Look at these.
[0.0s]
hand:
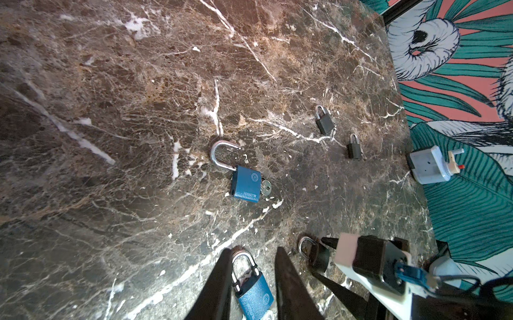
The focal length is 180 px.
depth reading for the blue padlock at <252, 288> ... 20.2 centimetres
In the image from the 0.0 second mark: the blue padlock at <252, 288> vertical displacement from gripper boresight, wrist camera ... down 12.9 centimetres
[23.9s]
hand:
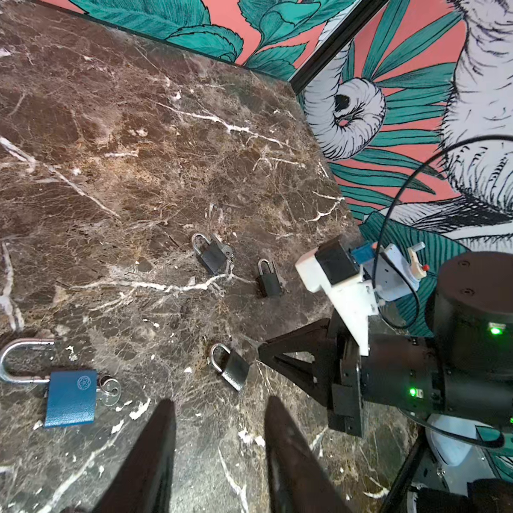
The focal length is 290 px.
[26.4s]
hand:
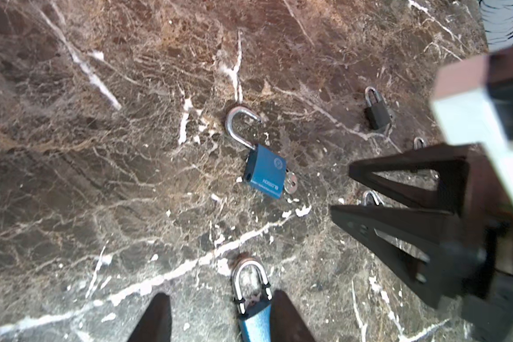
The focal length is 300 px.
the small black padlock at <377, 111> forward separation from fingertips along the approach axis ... 28.4 centimetres
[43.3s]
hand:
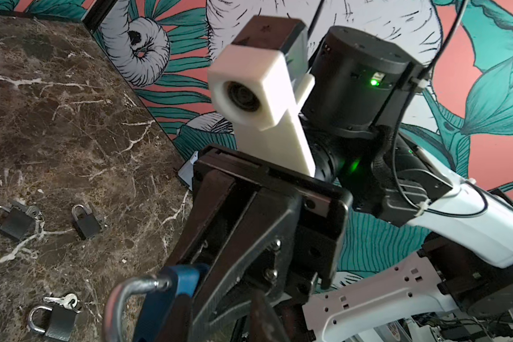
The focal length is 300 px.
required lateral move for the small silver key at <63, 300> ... left
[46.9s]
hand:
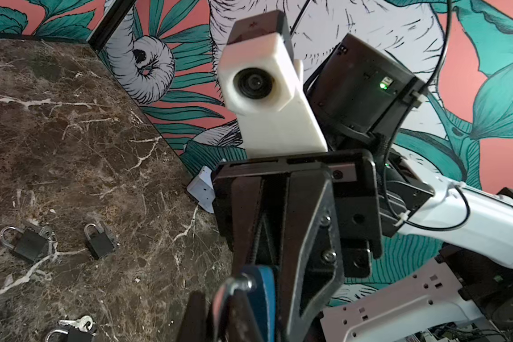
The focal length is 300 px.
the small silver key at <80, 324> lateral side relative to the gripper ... left
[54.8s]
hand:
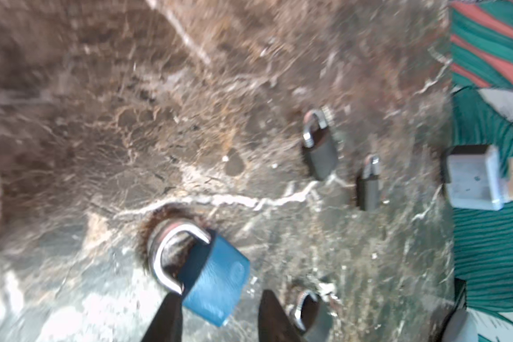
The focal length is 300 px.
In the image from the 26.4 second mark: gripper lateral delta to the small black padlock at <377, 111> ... right 20.6 centimetres
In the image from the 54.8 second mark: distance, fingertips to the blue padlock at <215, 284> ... 6.6 centimetres
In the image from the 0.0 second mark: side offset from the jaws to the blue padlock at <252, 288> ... right 0.4 centimetres
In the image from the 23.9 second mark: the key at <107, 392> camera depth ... 24.8 centimetres
